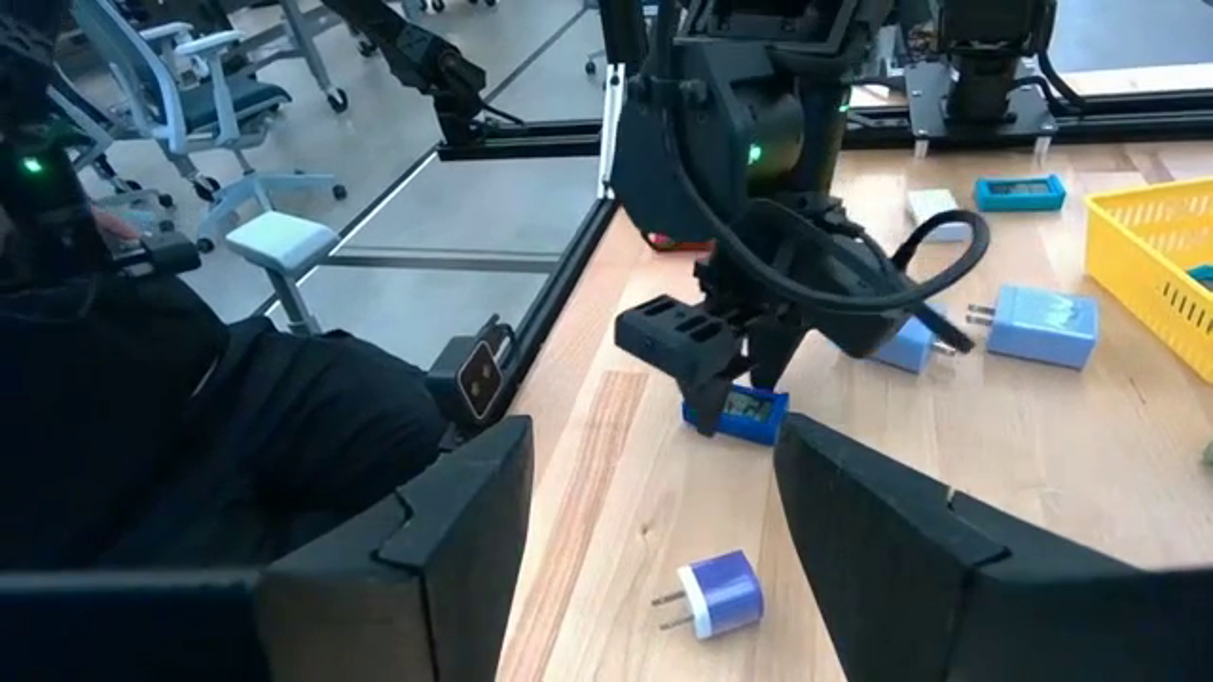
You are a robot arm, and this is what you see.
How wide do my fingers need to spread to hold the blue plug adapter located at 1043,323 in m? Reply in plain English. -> The physical width of the blue plug adapter located at 1043,323 comes out to 0.048 m.
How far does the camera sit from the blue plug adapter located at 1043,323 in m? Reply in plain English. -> Looking through the camera, the blue plug adapter located at 1043,323 is about 0.385 m away.
